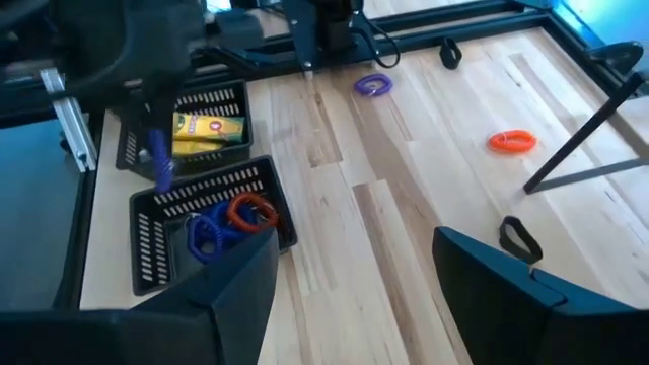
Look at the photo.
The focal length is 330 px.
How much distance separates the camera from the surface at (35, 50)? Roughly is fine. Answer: 0.19 m
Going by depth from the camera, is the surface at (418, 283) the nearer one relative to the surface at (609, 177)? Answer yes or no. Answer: Yes
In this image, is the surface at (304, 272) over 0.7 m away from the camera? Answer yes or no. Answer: No
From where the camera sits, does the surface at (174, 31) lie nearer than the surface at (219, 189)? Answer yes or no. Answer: Yes
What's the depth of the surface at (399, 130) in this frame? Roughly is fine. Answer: 0.46 m
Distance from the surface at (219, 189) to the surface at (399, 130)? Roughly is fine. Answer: 0.25 m
